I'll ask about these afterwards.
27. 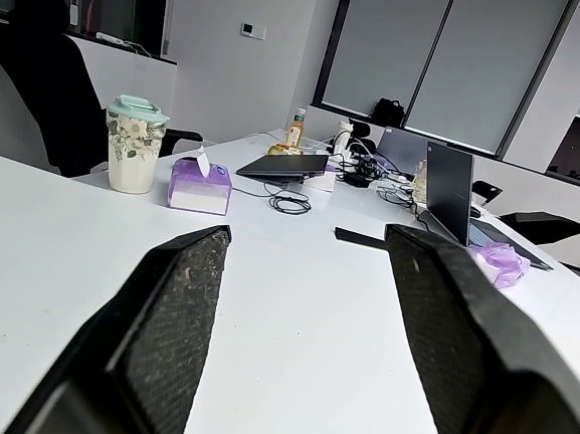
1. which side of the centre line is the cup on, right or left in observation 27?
left
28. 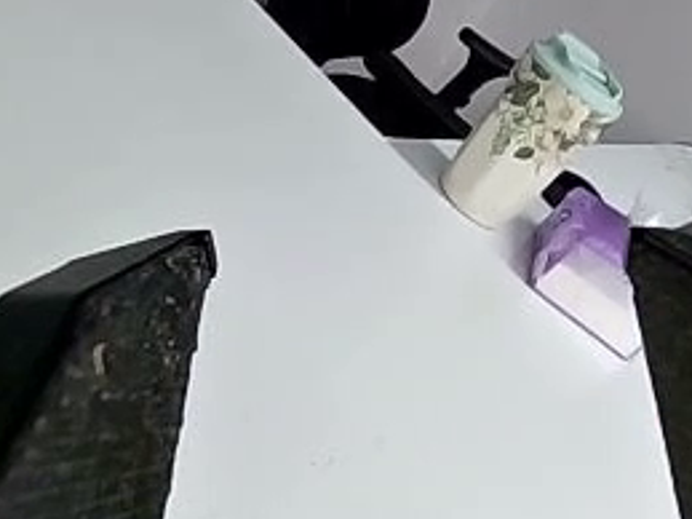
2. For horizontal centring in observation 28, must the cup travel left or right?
left
